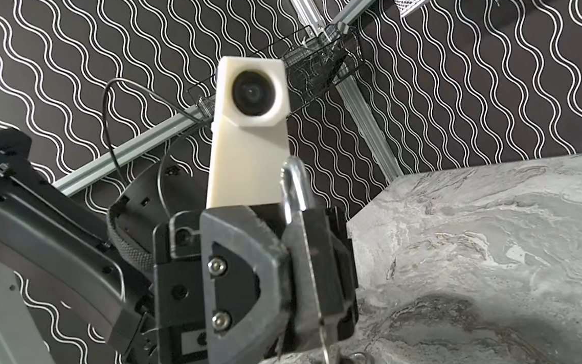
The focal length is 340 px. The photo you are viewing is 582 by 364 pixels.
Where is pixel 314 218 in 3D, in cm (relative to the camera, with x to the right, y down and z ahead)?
(0.7, 0.9, 9.5)

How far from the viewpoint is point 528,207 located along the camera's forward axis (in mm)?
442

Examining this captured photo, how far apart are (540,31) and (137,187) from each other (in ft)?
1.91

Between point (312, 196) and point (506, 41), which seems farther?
point (506, 41)

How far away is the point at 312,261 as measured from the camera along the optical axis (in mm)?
90

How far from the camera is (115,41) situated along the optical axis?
742 mm

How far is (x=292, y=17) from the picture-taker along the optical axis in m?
0.89

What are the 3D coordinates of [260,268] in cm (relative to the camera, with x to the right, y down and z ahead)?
(-0.9, 2.5, 11.0)

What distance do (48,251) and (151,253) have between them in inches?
3.60

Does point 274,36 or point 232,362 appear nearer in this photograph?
point 232,362

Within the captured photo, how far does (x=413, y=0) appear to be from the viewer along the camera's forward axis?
480 millimetres

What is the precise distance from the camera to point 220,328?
146 millimetres

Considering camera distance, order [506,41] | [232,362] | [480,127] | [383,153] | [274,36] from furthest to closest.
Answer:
[383,153]
[274,36]
[480,127]
[506,41]
[232,362]

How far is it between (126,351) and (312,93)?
0.70 m

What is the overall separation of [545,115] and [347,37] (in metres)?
0.43

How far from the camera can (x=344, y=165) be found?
91.8 cm

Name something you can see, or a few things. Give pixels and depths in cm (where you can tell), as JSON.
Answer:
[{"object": "padlock", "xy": [315, 251], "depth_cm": 9.1}, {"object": "key", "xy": [324, 341]}]

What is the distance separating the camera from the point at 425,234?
21.84 inches
